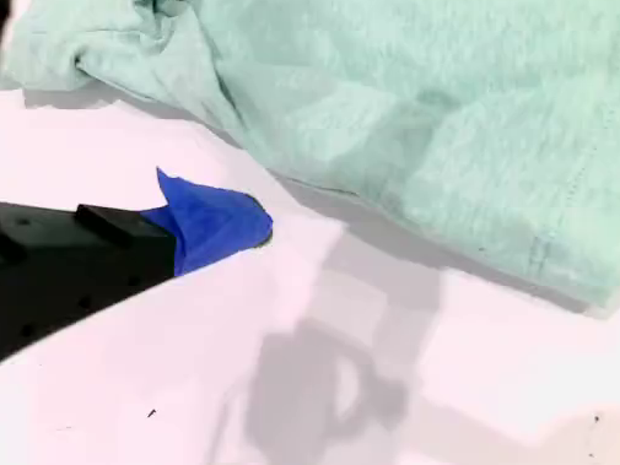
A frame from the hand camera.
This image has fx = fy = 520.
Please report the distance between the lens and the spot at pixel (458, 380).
14.8 centimetres.
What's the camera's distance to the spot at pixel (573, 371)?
13.4 centimetres.
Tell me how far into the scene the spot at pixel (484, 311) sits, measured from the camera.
14.7 centimetres.
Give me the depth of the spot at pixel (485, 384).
14.4 centimetres.
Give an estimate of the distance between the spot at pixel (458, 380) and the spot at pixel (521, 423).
1.9 centimetres.
